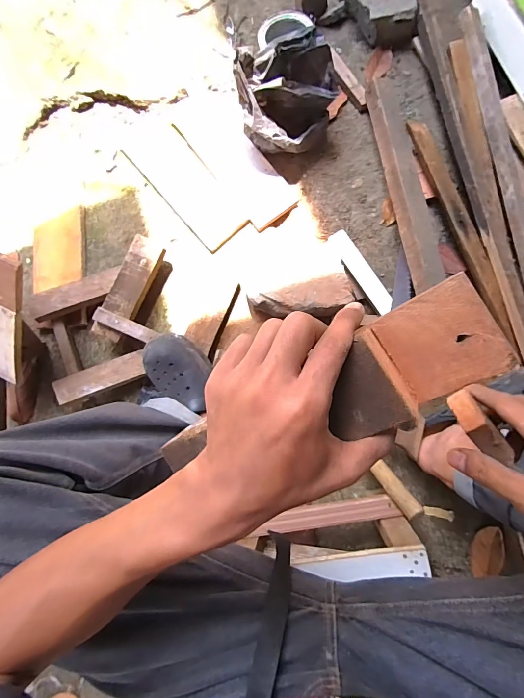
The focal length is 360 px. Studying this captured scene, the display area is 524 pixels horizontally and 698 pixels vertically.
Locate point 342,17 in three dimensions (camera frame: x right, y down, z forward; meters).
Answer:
(0.186, -0.762, 0.839)

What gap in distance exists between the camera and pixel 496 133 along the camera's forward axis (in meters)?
0.72

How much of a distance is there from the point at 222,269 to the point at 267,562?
0.58 m

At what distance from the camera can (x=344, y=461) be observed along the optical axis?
0.720 ft

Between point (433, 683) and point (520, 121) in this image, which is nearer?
point (433, 683)

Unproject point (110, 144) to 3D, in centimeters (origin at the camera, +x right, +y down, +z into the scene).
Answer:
(-36.6, -49.6, 88.3)

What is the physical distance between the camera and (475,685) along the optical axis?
0.33 meters

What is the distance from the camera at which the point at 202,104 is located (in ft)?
2.87

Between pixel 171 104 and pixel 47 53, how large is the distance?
36.6 cm

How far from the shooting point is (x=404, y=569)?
50.8cm

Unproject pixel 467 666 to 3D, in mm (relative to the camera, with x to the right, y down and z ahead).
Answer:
(190, 294, 337)

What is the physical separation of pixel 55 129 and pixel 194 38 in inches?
16.41

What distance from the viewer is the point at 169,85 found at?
892mm

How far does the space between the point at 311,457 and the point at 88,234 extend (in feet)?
2.73

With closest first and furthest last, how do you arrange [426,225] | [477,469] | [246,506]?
[246,506]
[477,469]
[426,225]

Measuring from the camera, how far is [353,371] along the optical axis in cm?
22.4

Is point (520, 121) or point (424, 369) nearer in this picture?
point (424, 369)

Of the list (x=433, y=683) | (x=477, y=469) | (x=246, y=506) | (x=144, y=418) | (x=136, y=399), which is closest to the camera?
(x=246, y=506)

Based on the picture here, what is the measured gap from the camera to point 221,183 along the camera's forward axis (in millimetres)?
830

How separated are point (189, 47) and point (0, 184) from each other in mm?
579

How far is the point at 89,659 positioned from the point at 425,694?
0.32 m

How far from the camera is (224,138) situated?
84.8cm

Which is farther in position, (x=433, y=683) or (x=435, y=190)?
(x=435, y=190)
